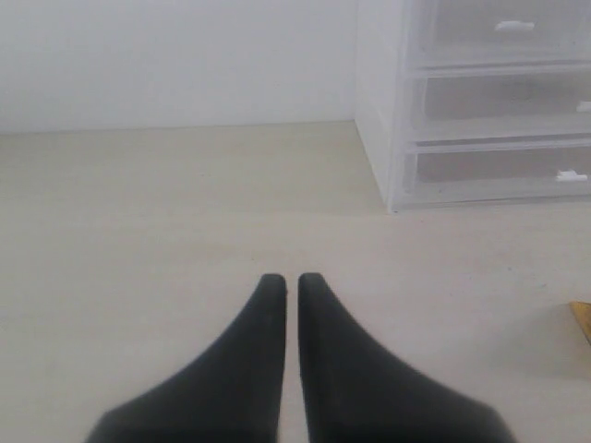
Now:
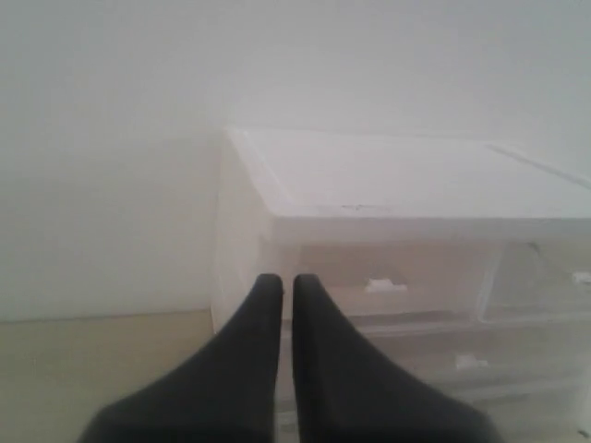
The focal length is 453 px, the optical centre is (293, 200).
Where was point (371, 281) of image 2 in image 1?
[499, 22]
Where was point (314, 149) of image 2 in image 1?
out of view
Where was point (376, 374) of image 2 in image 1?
on the gripper
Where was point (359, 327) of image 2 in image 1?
[485, 69]
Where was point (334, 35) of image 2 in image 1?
out of view
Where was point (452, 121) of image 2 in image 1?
out of view
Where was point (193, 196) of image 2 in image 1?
out of view
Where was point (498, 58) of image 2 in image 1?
out of view
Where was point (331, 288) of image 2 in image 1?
[462, 32]
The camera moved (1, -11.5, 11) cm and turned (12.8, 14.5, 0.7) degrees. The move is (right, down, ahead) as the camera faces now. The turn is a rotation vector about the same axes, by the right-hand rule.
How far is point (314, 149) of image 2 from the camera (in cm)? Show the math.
Match in image 1: out of view, so can't triangulate
Depth by eye ≈ 44.8 cm
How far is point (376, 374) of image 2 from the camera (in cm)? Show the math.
Match in image 1: it moves with the camera, so can't triangulate
Depth by eye ≈ 6.9 cm
